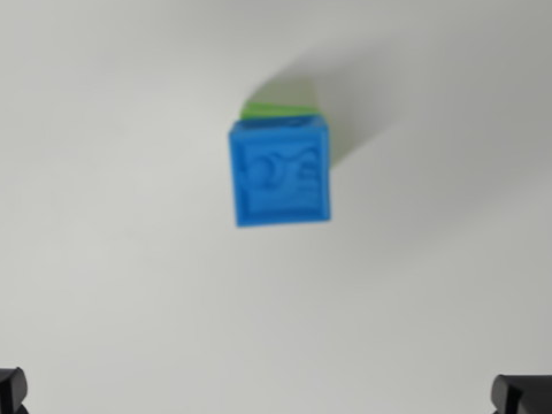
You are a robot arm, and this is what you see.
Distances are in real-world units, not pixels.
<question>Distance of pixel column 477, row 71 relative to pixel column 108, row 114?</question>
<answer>Roughly 25.6 cm.</answer>
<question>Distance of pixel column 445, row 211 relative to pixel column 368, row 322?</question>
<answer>Roughly 10.4 cm.</answer>
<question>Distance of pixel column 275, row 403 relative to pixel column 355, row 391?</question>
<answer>Roughly 6.6 cm.</answer>
